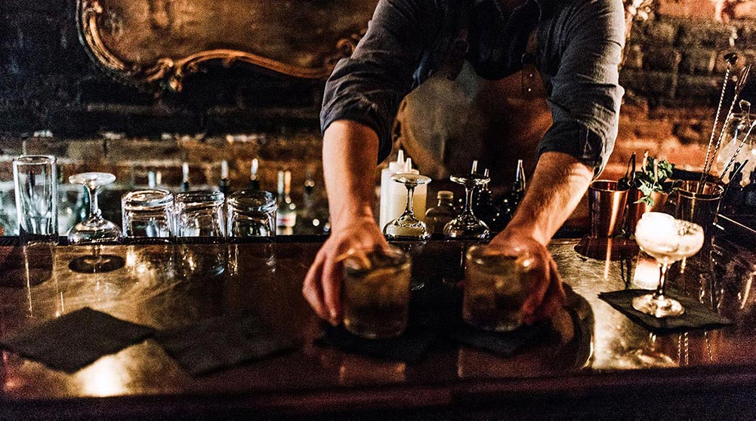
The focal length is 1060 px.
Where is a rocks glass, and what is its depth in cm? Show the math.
Position in the image: (376, 292)
Edge pixels: (373, 338), (379, 249)
Size in pixels = √((379 − 373)² + (338 − 249)²) = 89 px
Physical size ≈ 10.3 cm
Depth = focal length × physical size / size in pixels = 1060 × 10.3 / 89 = 122.7 cm
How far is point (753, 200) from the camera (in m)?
1.93
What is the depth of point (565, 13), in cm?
173.7
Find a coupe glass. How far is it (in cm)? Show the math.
Position in the image: (665, 254)
Edge pixels: (657, 317), (671, 216)
Size in pixels = √((671 − 657)² + (317 − 216)²) = 102 px
Physical size ≈ 13.1 cm
Depth = focal length × physical size / size in pixels = 1060 × 13.1 / 102 = 136.1 cm
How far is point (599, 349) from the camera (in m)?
1.25
